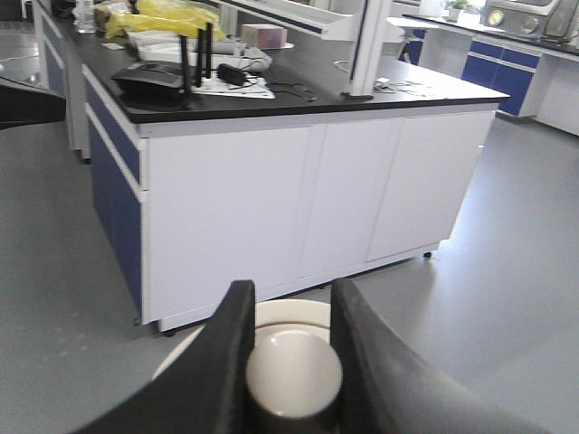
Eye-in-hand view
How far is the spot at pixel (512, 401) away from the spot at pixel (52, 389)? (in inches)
Best guess: 54.4 in.
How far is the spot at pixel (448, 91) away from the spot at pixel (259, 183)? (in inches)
Best guess: 34.4 in.
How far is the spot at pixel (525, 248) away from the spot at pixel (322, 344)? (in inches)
Best guess: 99.8 in.
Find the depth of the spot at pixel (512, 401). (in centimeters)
I'd estimate 142.1 cm.
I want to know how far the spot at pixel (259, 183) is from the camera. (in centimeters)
That's 138.3 cm.
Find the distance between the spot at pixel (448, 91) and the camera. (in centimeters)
Close to 173.9 cm.
